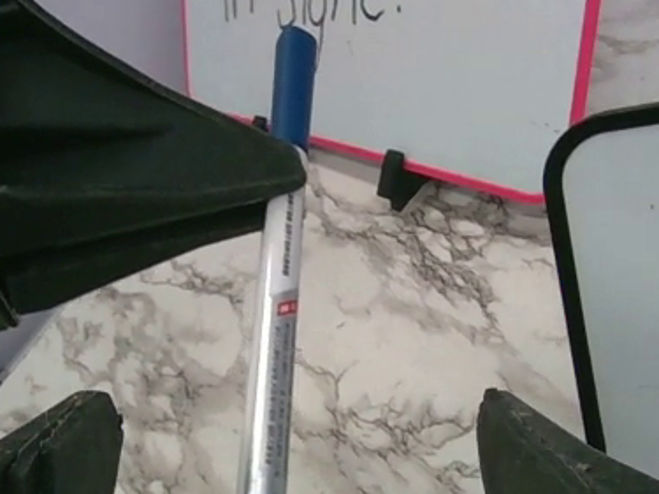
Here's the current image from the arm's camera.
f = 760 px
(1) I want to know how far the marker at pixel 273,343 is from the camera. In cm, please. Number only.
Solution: 17.2
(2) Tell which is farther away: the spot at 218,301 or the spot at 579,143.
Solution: spot at 218,301
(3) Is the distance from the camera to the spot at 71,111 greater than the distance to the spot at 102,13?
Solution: no
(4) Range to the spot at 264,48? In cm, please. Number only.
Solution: 59.6
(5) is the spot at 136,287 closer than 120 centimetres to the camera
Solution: yes
